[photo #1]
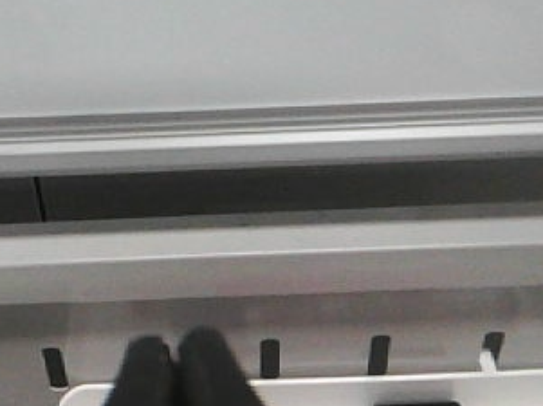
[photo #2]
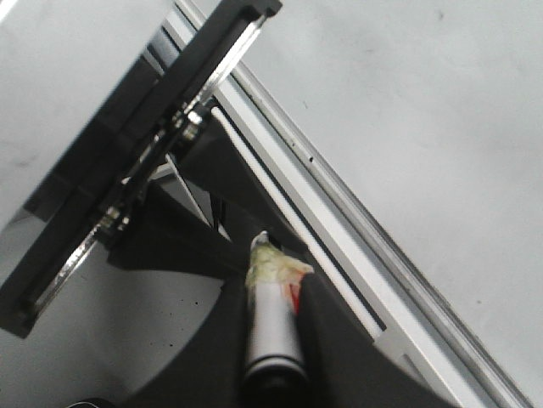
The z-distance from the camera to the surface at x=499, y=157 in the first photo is 10.9 inches.
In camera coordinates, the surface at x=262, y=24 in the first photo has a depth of 9.2 inches.
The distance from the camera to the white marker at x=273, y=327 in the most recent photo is 3.7 inches.
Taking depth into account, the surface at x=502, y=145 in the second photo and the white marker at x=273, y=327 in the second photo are 4.8 inches apart.
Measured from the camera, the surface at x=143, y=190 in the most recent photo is 6.2 inches away.
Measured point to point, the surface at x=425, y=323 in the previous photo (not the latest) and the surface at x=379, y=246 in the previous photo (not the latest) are 2.1 inches apart.
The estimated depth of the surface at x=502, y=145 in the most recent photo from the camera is 6.4 inches.
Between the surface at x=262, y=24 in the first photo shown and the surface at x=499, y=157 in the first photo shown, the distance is 3.5 inches.
